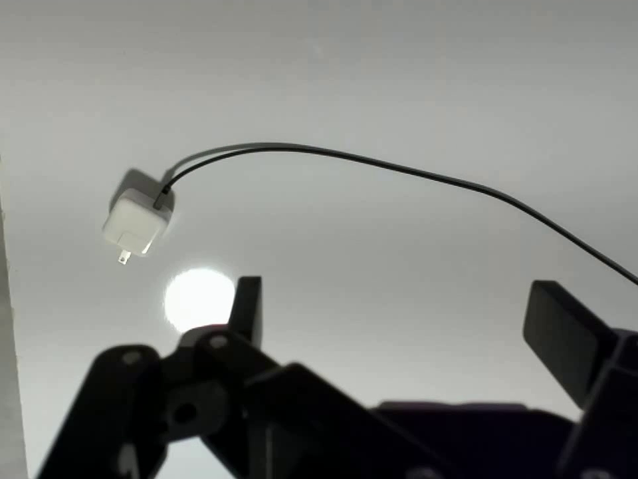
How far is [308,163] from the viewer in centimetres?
42.8

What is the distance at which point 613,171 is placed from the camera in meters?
0.457

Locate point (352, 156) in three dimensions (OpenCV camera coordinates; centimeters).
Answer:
(2.9, -7.2, 42.8)

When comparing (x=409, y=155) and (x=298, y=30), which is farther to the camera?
(x=409, y=155)

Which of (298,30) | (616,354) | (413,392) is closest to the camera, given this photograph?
(616,354)

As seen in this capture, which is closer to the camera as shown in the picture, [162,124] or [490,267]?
[162,124]

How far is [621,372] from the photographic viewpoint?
0.099 meters

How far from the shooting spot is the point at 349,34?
1.278 ft

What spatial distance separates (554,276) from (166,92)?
408 millimetres

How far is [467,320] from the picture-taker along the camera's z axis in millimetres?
511

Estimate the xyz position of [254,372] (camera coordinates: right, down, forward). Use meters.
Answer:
(-0.013, 0.028, 0.101)

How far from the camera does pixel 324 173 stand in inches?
17.01

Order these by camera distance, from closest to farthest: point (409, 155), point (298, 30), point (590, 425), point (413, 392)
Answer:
point (590, 425)
point (298, 30)
point (409, 155)
point (413, 392)

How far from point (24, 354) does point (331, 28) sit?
1.395 ft

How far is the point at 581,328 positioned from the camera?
130 mm

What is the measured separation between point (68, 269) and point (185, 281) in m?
0.106

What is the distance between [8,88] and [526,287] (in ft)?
1.649

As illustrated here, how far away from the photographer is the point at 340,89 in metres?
0.406

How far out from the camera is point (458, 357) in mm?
529

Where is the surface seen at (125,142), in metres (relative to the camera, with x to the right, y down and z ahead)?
(-0.163, -0.081, 0.408)

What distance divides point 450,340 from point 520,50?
28.8 cm

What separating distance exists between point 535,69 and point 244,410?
411mm

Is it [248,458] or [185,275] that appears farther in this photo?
[185,275]
